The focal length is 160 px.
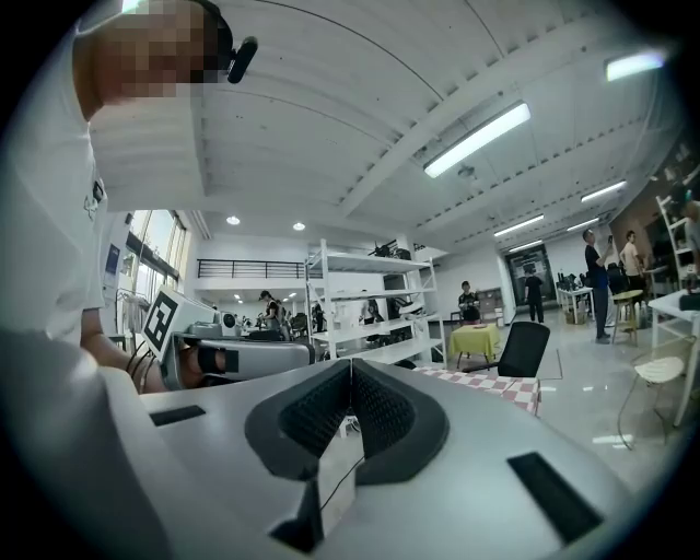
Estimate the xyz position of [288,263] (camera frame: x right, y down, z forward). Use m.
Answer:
(-2.999, -0.779, 7.587)

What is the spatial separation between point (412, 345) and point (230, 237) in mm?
8207

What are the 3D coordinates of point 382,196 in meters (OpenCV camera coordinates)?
(0.491, -1.310, 2.425)

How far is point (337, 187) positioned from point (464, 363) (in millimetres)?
3652

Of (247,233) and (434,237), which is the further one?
(247,233)

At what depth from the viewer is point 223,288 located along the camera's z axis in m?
6.124

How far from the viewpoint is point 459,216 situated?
275.1 centimetres

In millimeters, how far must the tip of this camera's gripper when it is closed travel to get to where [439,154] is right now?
1938

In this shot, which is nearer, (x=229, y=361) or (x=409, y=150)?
(x=229, y=361)

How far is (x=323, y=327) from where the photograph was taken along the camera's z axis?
7219mm

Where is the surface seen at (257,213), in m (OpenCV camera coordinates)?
(-1.341, -0.942, 2.102)

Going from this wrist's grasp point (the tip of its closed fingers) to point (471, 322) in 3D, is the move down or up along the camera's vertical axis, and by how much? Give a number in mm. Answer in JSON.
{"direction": "down", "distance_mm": 908}

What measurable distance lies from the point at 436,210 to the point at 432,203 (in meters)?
0.307

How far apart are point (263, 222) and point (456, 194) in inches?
249.18

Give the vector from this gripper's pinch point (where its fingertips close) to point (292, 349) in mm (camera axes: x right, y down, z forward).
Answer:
(-45, 9, 29)

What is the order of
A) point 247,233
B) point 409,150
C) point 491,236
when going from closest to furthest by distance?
point 409,150 < point 491,236 < point 247,233

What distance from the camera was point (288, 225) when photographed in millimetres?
6193

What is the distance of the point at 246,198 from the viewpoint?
1872mm

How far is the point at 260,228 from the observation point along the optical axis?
6.230 metres

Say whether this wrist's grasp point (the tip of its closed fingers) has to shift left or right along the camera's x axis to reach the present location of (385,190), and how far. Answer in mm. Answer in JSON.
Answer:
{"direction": "right", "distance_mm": 526}

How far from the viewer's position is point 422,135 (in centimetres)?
121.9

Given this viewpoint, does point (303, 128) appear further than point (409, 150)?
No

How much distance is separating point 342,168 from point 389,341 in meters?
2.942

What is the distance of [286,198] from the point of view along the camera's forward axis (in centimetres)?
220.6

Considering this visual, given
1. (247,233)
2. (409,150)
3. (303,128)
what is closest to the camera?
(303,128)

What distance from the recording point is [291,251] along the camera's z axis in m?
7.758

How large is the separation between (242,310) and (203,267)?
8.544ft
